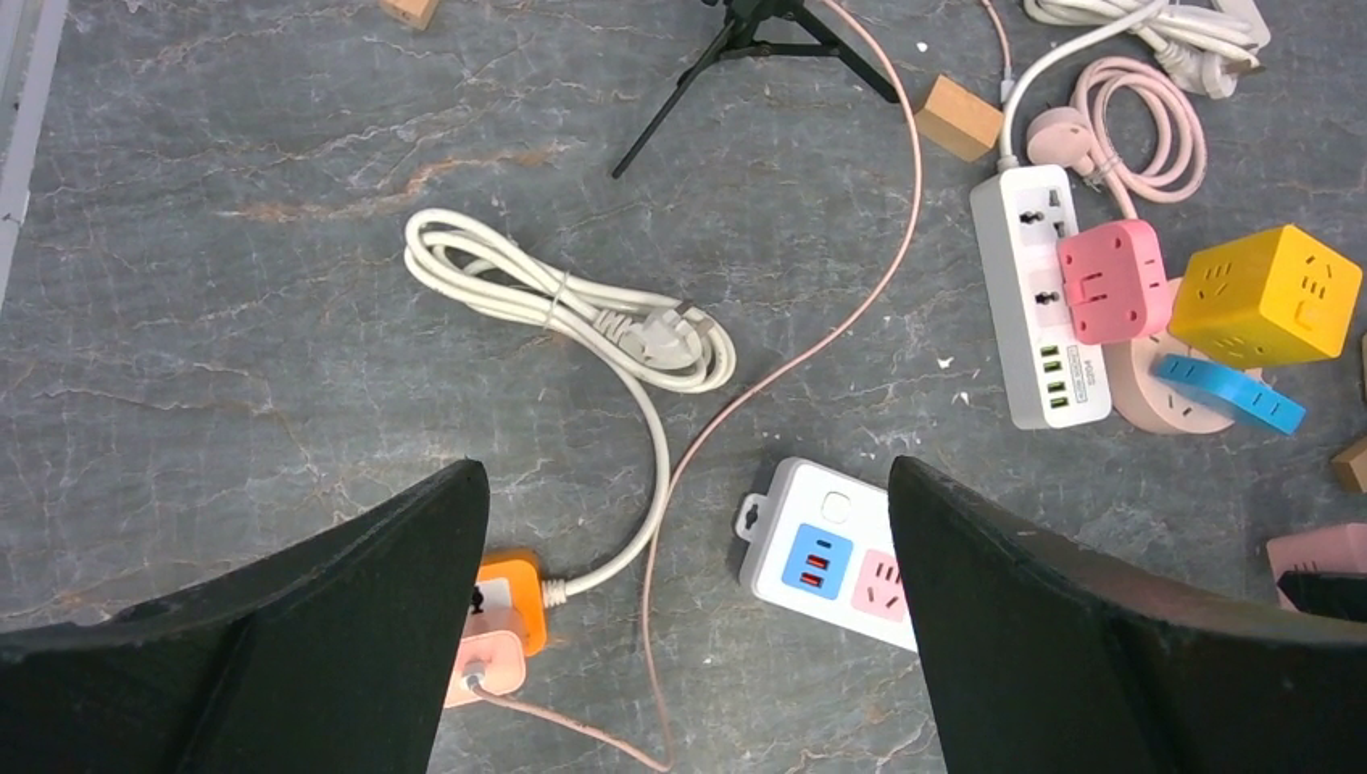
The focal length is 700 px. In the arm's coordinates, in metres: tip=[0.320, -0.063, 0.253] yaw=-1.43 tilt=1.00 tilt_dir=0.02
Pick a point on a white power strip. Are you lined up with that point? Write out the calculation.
White power strip: at (818, 568)
Spot straight below the gripper: (604, 469)
Error right in the picture: about 0.114 m
Error up in the picture: about -0.053 m
Picture right, in the arm's axes = (cos(yaw), sin(yaw)) = (cos(-1.43), sin(-1.43)) = (0.140, -0.990)
Picture up, in the arm's axes = (-sin(yaw), cos(yaw)) = (0.990, 0.140)
Move = error right * picture right + error up * picture up = 0.114 * (0.140, -0.990) + (-0.053) * (0.990, 0.140) = (-0.037, -0.120) m
Target = tip + move = (0.320, -0.063) + (-0.037, -0.120) = (0.283, -0.183) m
Length of the move = sqrt((-0.037)^2 + (-0.120)^2) = 0.126 m
Lined up (within 0.02 m)? 0.126 >= 0.02, so no
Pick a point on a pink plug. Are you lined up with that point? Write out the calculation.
Pink plug: at (1117, 297)
Spot straight below the gripper: (604, 469)
Error right in the picture: about 0.273 m
Error up in the picture: about 0.092 m
Picture right, in the arm's axes = (cos(yaw), sin(yaw)) = (cos(-1.43), sin(-1.43)) = (0.140, -0.990)
Picture up, in the arm's axes = (-sin(yaw), cos(yaw)) = (0.990, 0.140)
Move = error right * picture right + error up * picture up = 0.273 * (0.140, -0.990) + 0.092 * (0.990, 0.140) = (0.129, -0.257) m
Target = tip + move = (0.320, -0.063) + (0.129, -0.257) = (0.449, -0.320) m
Length of the move = sqrt(0.129^2 + (-0.257)^2) = 0.288 m
Lined up (within 0.02 m)? 0.288 >= 0.02, so no
